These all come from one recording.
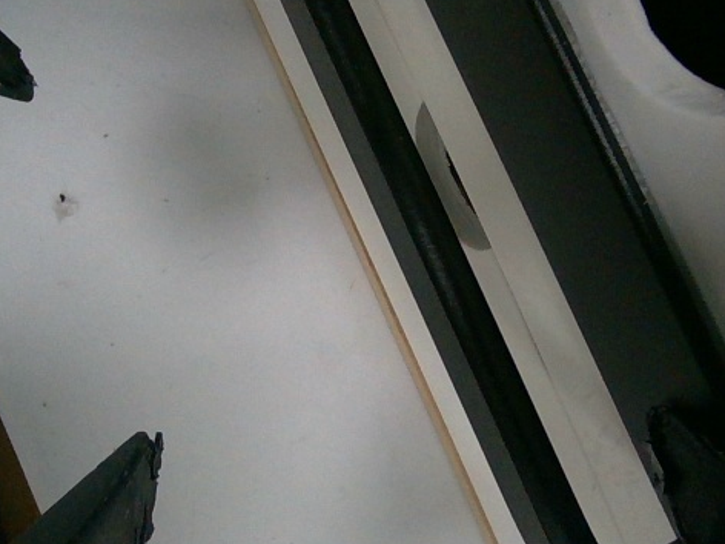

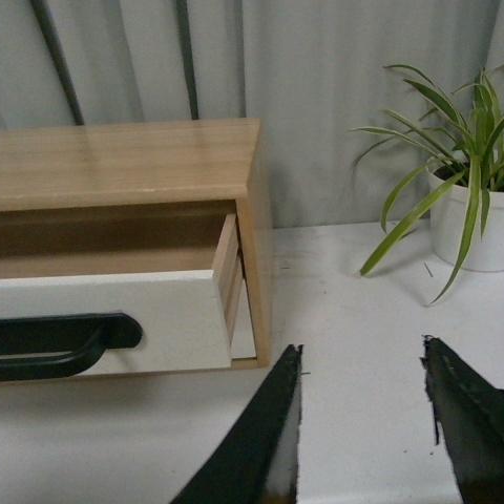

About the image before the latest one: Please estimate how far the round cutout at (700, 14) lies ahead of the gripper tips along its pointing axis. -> Projected onto the approach axis, the distance from the fingertips to the round cutout at (700, 14) comes to 1.0 centimeters.
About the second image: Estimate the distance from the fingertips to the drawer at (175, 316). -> The drawer at (175, 316) lies roughly 18.3 centimeters from the fingertips.
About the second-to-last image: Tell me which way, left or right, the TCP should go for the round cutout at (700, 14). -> To center on the round cutout at (700, 14), the arm must translate right.
